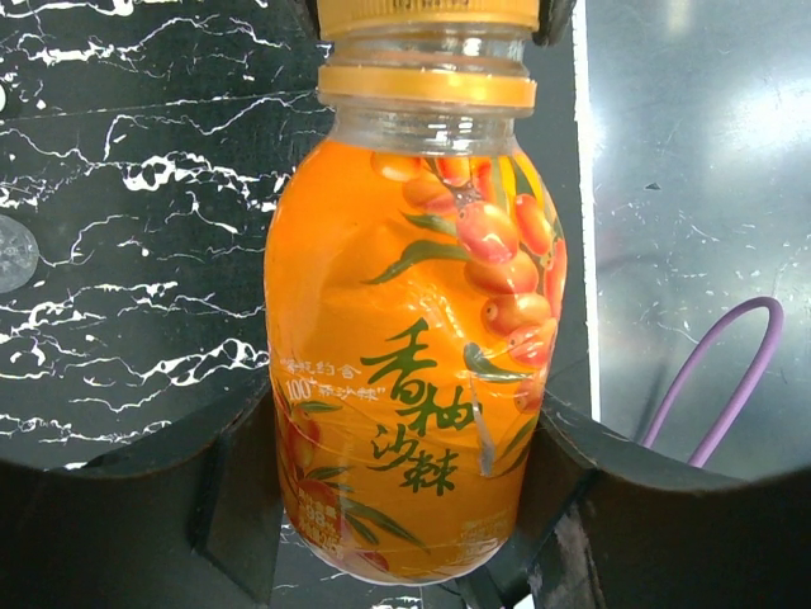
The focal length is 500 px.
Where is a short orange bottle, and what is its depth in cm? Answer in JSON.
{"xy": [418, 330], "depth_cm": 8.5}
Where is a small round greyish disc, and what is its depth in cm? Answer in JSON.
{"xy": [12, 254], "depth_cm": 39.4}
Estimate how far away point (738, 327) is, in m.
0.414
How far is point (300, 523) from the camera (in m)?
0.112
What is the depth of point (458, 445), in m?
0.094
